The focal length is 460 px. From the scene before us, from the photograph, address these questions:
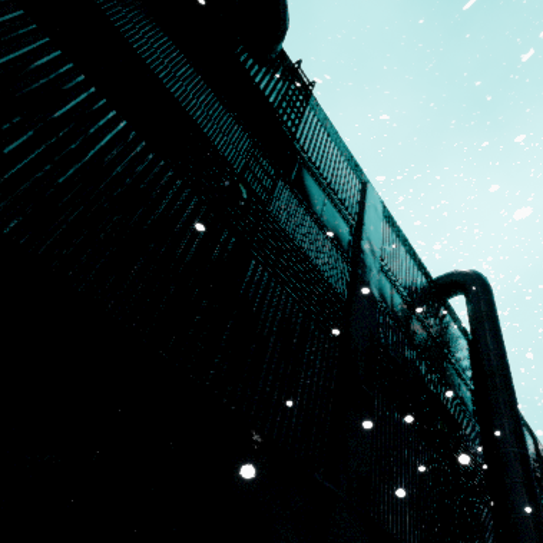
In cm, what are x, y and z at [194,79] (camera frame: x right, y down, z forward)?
(-124, -332, 892)

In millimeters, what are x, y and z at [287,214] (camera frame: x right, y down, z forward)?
(415, -1110, 9564)

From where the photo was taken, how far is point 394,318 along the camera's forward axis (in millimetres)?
11951

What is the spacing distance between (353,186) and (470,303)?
18.7 feet

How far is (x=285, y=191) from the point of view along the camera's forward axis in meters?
9.94

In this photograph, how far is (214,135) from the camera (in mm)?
8636

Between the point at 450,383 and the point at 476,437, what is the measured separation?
1.93 metres

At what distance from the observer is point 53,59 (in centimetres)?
643

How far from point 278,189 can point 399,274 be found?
576 centimetres

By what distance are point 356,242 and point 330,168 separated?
7.44 ft

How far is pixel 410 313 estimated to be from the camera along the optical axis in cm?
1354

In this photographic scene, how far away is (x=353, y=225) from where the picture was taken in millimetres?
12332

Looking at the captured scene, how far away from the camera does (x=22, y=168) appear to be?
5.35 meters

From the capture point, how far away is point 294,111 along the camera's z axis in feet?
37.4

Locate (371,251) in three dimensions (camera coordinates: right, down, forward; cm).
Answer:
(274, -49, 1200)

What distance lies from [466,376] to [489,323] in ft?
8.87

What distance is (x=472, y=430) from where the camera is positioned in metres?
13.4
